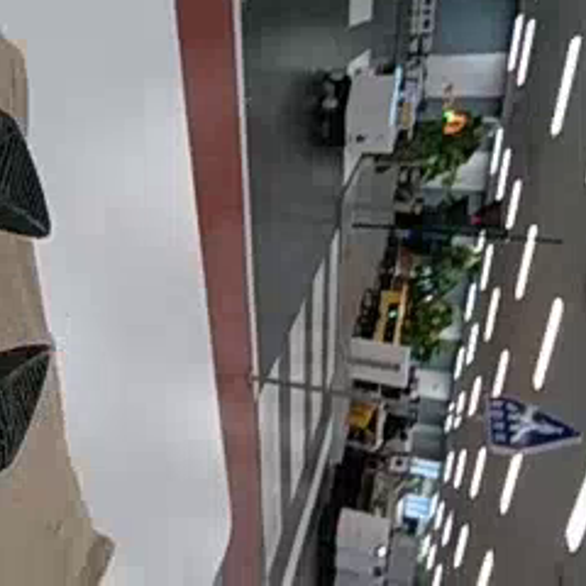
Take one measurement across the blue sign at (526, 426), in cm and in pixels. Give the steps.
Physical size ≈ 44.3 cm
Endpoints: (489, 426), (570, 426)
Size in pixels = 570 − 489 = 81 px
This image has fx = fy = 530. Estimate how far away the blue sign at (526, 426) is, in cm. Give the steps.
Distance from the camera = focal length × physical size ÷ size in pixels = 530 × 44.3 ÷ 81 = 289.9 cm
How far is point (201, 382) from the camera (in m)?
0.64
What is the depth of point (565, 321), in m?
5.83
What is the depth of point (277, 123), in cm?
380.7
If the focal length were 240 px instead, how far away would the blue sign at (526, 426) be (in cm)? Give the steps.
Distance from the camera = focal length × physical size ÷ size in pixels = 240 × 44.3 ÷ 81 = 131.3 cm
